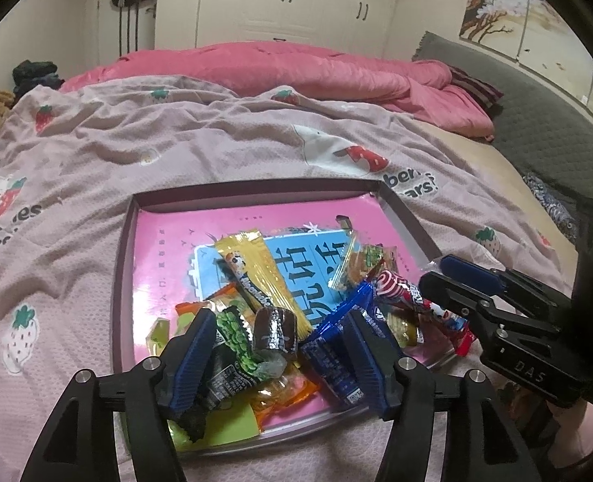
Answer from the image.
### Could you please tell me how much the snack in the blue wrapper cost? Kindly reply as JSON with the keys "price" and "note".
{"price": null, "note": "The price of the snack in the blue wrapper can't be told from the photo."}

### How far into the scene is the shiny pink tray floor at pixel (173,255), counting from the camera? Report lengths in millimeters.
205

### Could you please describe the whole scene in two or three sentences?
A tray holding an assortment of packaged snacks and sweets sits on a soft blanket printed with strawberries, on what looks like a bed. Black gripper fingers reach in from the bottom of the view, and another black mechanical gripper comes in from the right, near a person's hand. Behind the tray are a crumpled cover, a grey padded headboard and pale cupboards.

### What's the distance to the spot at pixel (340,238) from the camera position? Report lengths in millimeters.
264

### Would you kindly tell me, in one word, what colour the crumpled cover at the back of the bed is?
Pink

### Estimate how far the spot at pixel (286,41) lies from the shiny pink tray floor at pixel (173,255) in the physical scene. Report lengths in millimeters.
2600

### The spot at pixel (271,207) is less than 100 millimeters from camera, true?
no

